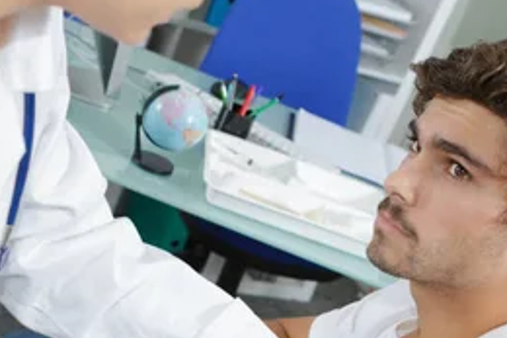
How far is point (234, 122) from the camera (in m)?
2.04
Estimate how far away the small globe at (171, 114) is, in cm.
183.9
